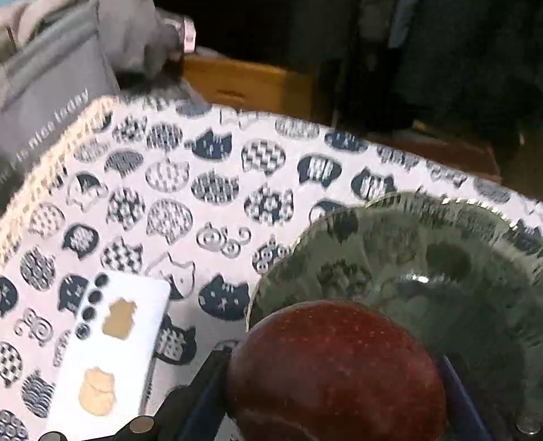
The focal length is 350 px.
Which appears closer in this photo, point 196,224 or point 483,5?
point 196,224

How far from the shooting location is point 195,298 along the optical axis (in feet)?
0.826

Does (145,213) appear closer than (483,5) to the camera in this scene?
Yes

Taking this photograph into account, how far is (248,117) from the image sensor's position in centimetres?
33.2

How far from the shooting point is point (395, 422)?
0.229ft

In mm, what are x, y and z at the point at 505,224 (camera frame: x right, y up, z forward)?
(171, 1, 213)

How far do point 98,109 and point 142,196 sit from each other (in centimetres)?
15.9

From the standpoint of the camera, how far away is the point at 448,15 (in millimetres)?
344

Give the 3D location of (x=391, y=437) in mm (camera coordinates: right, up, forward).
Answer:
(28, -53, 69)

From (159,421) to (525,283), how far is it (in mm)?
256

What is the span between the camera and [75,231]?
0.919 ft

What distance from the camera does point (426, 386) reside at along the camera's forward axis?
0.077m

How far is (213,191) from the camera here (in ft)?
0.969

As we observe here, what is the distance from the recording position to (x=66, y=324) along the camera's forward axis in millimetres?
236

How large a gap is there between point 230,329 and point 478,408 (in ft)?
0.637

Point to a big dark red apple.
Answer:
[335,399]

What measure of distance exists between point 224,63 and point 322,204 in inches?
22.46

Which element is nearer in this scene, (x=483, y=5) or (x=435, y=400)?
(x=435, y=400)
